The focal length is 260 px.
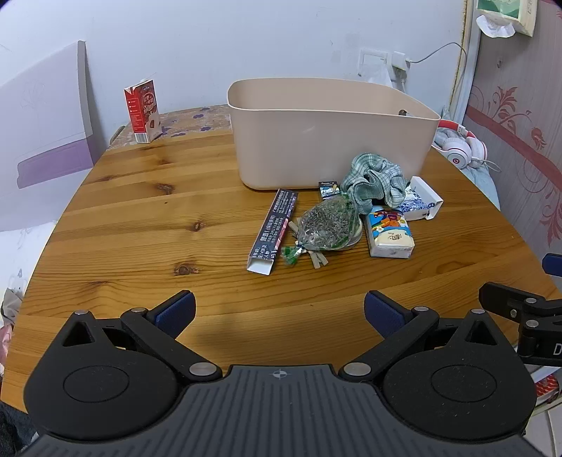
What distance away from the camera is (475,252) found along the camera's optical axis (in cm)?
27.2

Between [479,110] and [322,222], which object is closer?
[322,222]

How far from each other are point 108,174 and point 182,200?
0.21 metres

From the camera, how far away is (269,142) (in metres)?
0.29

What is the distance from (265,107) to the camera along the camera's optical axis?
437 mm

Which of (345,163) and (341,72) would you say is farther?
(341,72)

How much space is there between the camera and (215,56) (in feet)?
1.88

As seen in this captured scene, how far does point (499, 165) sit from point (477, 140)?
161 mm

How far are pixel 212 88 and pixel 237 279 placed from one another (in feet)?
1.99

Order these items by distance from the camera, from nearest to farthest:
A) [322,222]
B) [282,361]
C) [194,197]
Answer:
[282,361], [322,222], [194,197]

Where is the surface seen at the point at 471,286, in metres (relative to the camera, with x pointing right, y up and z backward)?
(0.218, -0.064, -0.235)

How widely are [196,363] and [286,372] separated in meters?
0.03

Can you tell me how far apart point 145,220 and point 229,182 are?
0.13 m

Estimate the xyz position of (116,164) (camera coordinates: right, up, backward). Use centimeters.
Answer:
(-32.1, 12.9, -42.9)

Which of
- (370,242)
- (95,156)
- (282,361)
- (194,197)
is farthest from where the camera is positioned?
(95,156)

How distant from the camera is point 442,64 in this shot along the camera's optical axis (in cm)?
62.6

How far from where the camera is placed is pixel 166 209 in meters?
0.33

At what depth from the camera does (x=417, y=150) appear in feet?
1.02

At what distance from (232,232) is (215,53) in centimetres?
56.0

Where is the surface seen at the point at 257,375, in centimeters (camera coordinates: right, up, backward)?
(-0.6, -3.6, -5.8)

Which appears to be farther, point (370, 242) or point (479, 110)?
point (479, 110)

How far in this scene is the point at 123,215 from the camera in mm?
319

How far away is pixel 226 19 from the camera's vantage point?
504 mm
